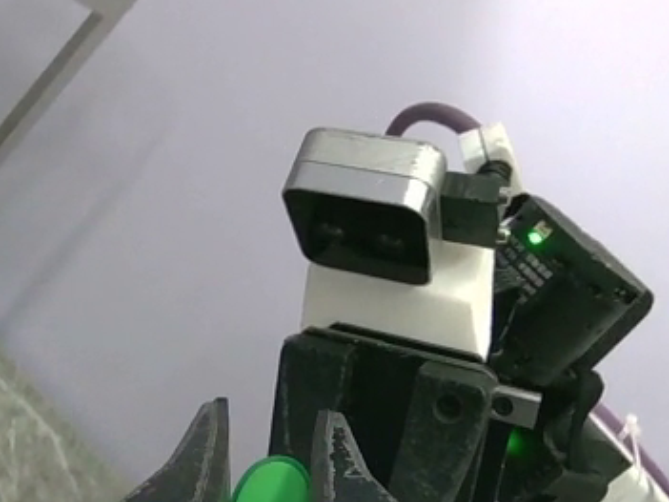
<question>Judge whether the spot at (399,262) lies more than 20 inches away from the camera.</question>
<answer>No</answer>
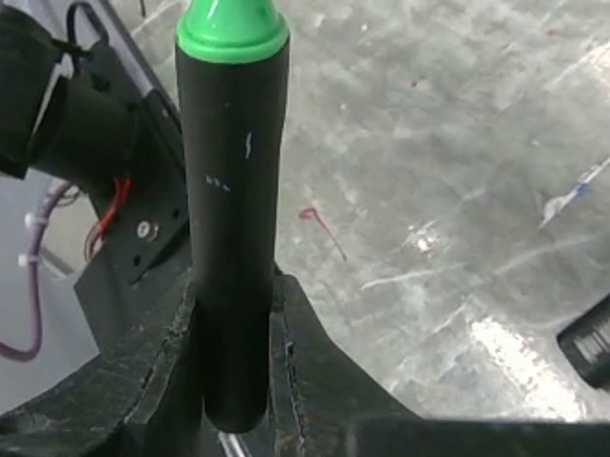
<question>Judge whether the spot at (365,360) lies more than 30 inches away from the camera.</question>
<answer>No</answer>
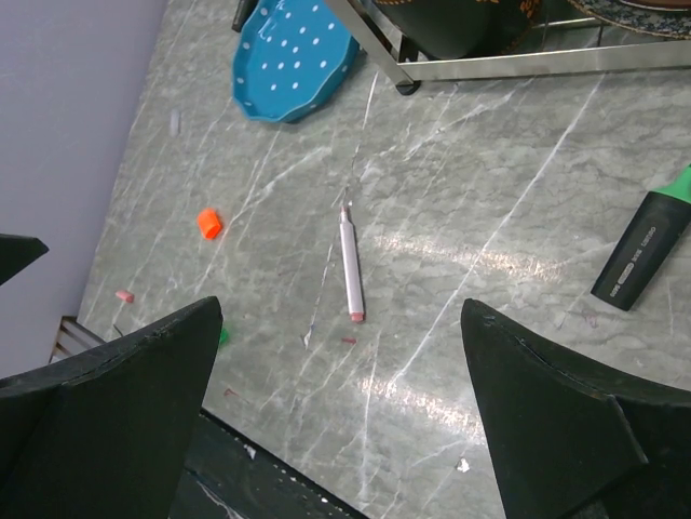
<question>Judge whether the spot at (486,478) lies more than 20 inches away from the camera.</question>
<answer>No</answer>
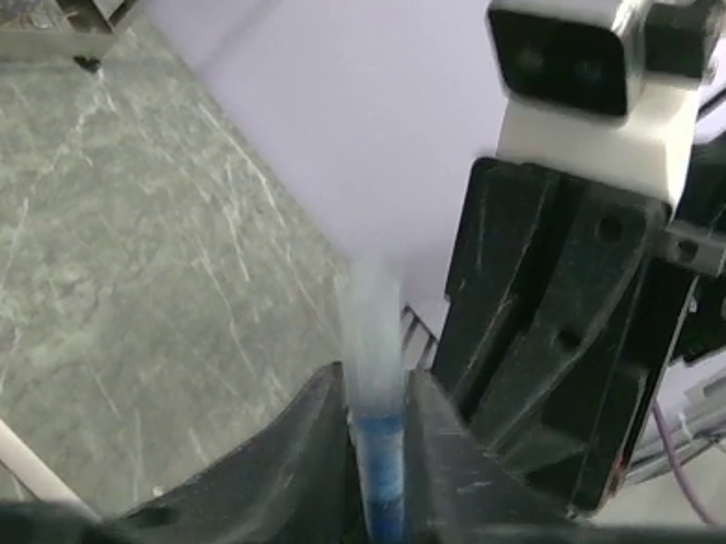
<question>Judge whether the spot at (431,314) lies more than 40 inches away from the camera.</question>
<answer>No</answer>
